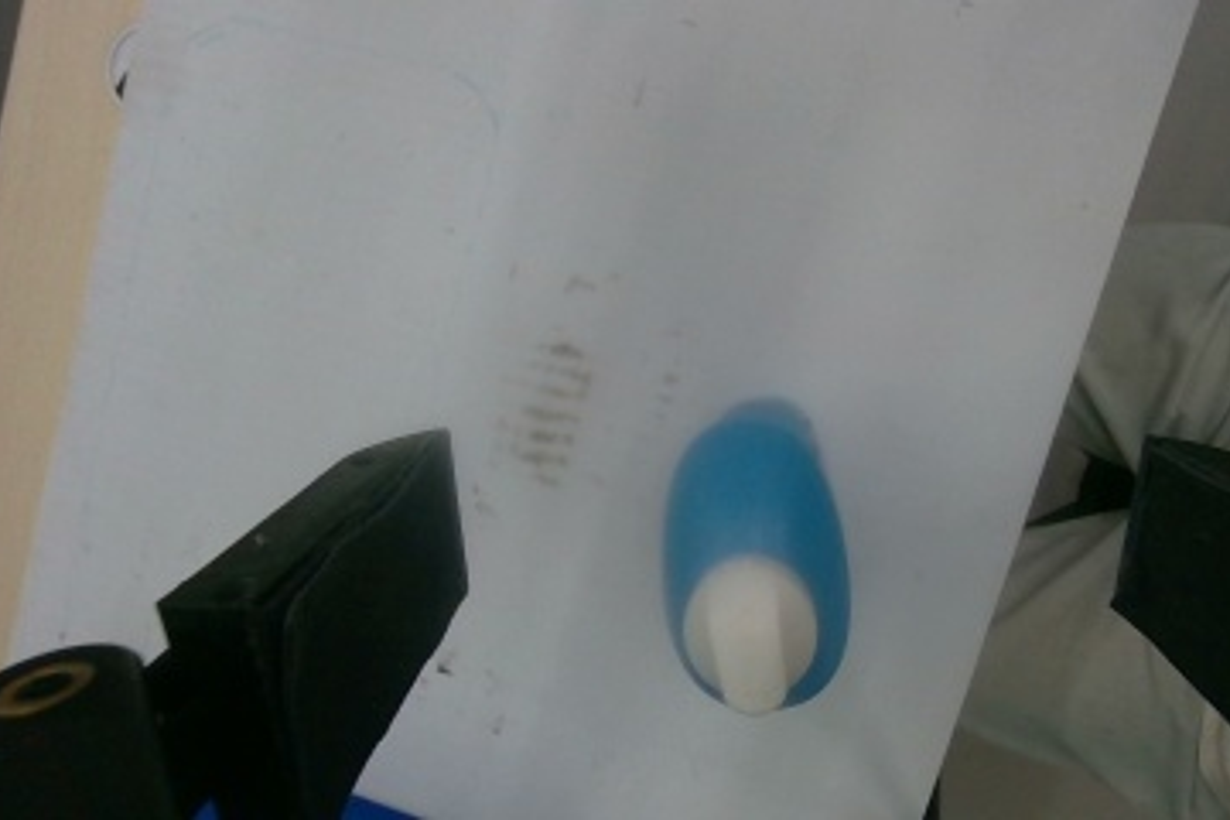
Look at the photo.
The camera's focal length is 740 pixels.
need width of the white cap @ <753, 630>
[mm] Looks like 34 millimeters.
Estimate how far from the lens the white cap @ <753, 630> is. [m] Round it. 0.17 meters, roughly.
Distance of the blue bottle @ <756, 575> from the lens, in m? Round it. About 0.18 meters.
